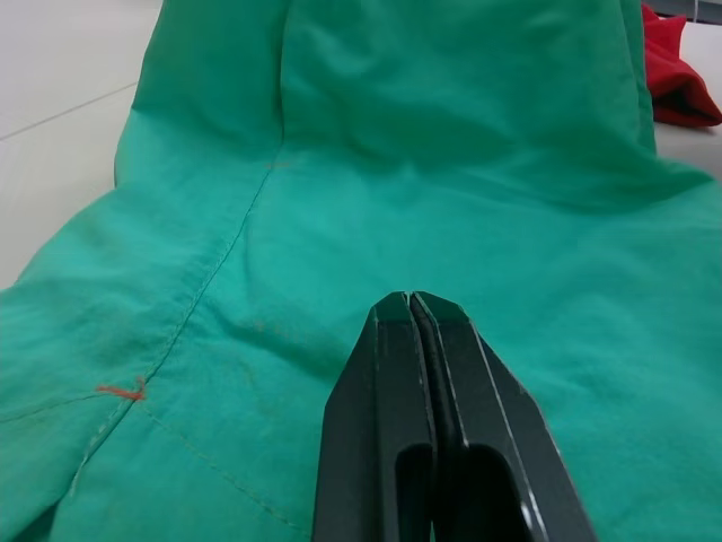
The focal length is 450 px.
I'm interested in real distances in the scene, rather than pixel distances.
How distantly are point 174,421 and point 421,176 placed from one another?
0.12 metres

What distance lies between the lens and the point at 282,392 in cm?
9.4

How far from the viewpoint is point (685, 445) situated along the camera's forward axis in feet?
0.29

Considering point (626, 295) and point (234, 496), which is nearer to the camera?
point (234, 496)

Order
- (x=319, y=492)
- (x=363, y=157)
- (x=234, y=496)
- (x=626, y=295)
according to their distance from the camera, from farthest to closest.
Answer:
1. (x=363, y=157)
2. (x=626, y=295)
3. (x=234, y=496)
4. (x=319, y=492)

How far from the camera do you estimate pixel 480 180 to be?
6.87 inches

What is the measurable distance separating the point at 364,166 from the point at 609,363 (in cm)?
11.3

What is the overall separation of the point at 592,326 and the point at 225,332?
0.09 meters

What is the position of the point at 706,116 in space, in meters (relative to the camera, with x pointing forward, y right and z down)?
(0.274, 0.217, -0.096)

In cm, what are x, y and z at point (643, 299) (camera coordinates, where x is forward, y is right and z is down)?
(12.4, 8.0, 0.8)

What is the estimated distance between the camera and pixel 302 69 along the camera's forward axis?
0.589ft

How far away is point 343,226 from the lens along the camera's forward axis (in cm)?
14.6

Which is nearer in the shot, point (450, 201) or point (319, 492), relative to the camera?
point (319, 492)

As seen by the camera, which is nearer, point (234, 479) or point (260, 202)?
point (234, 479)

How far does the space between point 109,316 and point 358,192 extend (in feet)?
0.30

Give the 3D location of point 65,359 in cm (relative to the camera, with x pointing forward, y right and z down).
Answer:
(9.2, -6.1, 1.9)

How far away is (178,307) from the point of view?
0.349 feet

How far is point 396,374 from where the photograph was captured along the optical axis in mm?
64

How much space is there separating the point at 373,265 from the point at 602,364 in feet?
0.21

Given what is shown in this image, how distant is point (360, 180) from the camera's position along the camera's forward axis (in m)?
0.17

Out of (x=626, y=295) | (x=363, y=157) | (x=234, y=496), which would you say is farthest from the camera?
(x=363, y=157)

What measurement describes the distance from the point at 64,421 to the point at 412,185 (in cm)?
13.0

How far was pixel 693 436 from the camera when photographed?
0.09 metres
